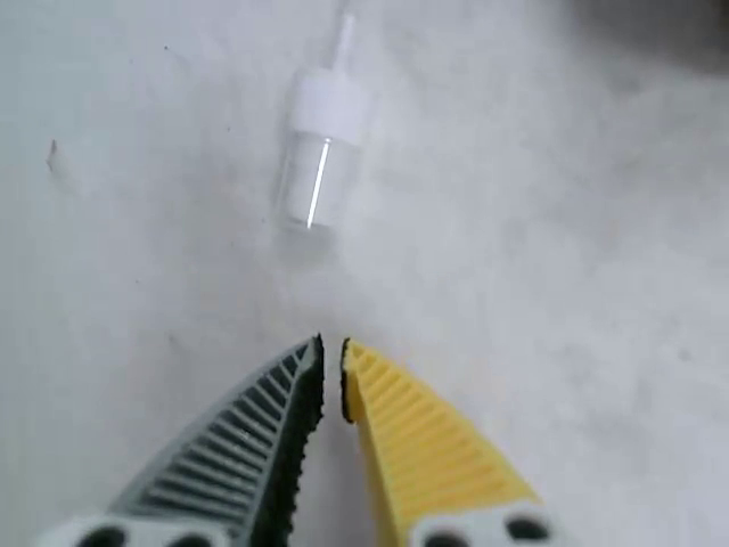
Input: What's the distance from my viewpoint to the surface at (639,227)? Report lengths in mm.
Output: Measured from the camera, the surface at (639,227) is 128 millimetres away.
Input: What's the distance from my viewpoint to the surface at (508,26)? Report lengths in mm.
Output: Measured from the camera, the surface at (508,26) is 144 millimetres away.
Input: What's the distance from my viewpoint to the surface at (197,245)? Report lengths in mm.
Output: Measured from the camera, the surface at (197,245) is 180 millimetres away.
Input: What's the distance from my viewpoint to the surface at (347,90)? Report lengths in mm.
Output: Measured from the camera, the surface at (347,90) is 159 millimetres away.
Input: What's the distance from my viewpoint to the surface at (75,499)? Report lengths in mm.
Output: Measured from the camera, the surface at (75,499) is 197 millimetres away.
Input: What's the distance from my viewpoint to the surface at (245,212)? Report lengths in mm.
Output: Measured from the camera, the surface at (245,212) is 173 millimetres away.
